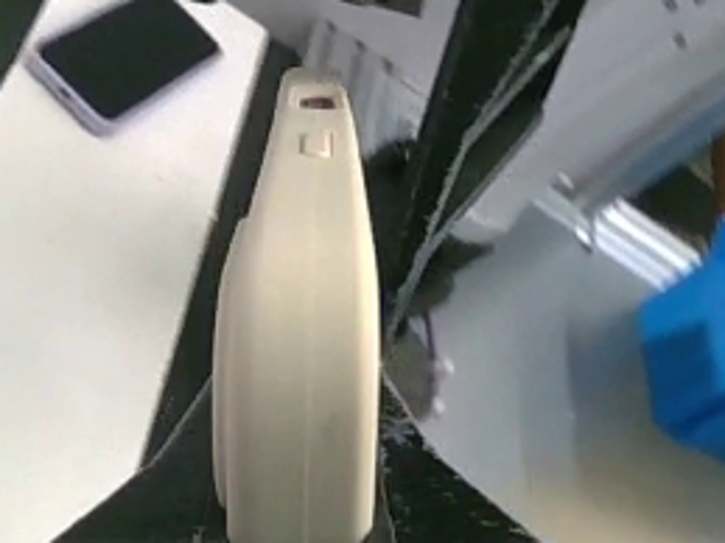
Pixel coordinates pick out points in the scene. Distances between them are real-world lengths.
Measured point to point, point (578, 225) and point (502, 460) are 0.30 m apart.
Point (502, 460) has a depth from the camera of 0.77 m.
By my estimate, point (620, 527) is 0.81 m from the camera.
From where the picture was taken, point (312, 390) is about 0.09 m away.
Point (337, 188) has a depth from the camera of 0.11 m.
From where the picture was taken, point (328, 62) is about 0.88 m away.
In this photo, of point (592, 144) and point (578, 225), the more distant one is point (578, 225).
